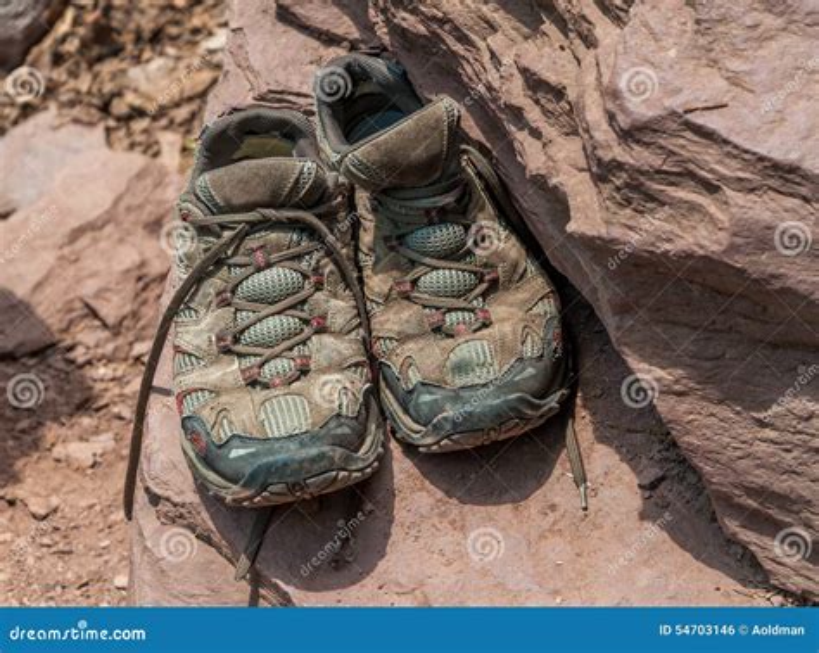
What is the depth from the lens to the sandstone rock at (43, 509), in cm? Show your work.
Opposite edges: (22, 503), (59, 506)
True size across the line of sight ≈ 8.5 cm
Size in pixels = √((59 − 22)² + (506 − 503)²) = 37 px
Focal length ≈ 1320 px
Depth = focal length × true size ÷ size in pixels = 1320 × 8.5 ÷ 37 = 303.2 cm
